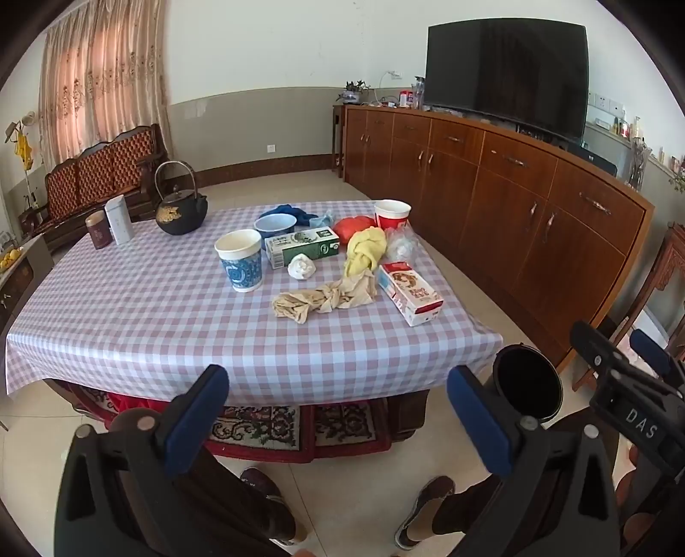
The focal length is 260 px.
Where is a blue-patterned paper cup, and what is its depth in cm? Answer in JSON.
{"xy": [243, 256], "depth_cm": 36.4}
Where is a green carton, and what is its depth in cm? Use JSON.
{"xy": [315, 242], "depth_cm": 46.1}
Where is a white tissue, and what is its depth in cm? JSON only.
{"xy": [300, 268], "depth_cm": 40.5}
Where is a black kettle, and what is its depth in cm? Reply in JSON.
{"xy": [182, 211], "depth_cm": 53.2}
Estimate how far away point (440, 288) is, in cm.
41.9
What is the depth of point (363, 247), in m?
0.43
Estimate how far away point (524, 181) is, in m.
0.75
